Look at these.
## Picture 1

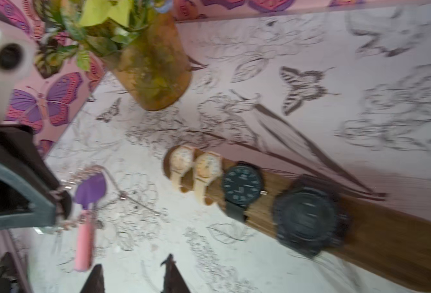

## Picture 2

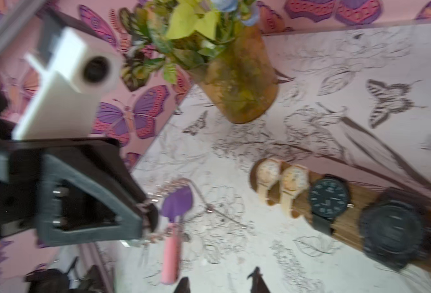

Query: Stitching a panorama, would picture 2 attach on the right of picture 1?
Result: no
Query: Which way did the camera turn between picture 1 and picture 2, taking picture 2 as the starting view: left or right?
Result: right
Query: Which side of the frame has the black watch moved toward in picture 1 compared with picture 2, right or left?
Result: left
